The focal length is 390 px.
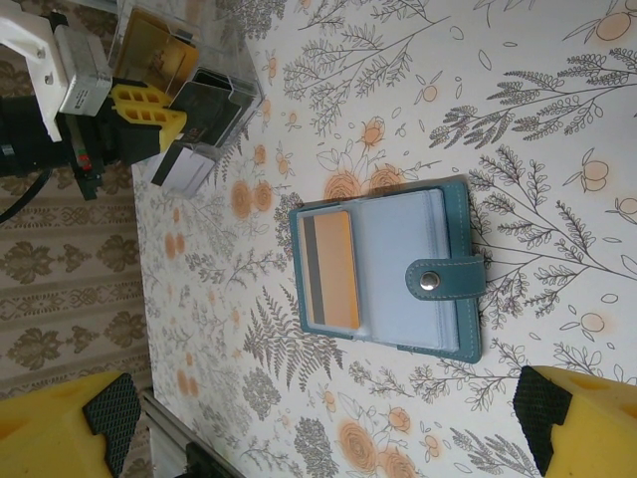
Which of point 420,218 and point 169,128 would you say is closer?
point 420,218

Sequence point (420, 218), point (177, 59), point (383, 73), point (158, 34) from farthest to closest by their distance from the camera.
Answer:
point (177, 59), point (158, 34), point (383, 73), point (420, 218)

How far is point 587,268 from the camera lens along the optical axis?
0.584ft

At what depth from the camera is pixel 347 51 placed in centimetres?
27.5

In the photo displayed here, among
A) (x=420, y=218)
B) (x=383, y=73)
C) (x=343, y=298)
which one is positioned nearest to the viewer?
(x=420, y=218)

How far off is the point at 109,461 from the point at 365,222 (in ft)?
0.671

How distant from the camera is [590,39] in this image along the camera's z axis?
6.66 inches

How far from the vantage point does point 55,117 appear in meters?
0.264

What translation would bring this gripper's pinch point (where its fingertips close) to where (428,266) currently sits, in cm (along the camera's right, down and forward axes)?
(5.4, -2.1, 10.6)

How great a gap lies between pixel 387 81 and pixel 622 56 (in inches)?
4.94

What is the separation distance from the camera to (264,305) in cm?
38.7

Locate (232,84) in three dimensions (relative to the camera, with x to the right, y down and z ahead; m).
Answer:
(-0.078, -0.135, 0.339)

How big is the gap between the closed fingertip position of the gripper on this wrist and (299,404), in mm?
291

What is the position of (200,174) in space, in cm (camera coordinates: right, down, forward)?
(-14.0, -7.4, 44.8)

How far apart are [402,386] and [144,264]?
1.735 feet

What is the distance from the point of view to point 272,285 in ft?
1.225

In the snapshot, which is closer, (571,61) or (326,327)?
(571,61)

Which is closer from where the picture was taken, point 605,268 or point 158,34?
point 605,268

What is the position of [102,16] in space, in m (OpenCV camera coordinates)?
(-0.394, -0.399, 0.690)

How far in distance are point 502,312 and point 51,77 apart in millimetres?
307

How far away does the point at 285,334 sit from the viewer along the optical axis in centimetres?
36.5

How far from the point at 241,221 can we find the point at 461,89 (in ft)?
0.843

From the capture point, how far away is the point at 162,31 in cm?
32.5

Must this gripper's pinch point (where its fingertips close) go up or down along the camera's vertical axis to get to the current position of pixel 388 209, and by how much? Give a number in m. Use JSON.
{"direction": "up", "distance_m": 0.054}

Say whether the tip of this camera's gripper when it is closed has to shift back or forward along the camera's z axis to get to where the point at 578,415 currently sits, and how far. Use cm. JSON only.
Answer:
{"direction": "back", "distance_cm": 2.1}

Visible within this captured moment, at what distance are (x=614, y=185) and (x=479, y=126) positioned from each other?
71 mm

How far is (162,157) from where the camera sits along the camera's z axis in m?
0.428
